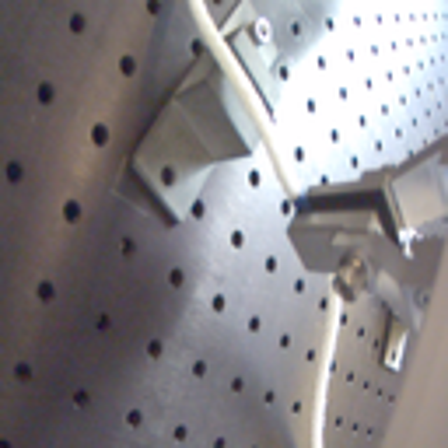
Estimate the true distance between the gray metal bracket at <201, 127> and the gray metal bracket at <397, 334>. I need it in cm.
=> 20.7
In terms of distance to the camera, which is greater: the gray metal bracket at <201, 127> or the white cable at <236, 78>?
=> gray metal bracket
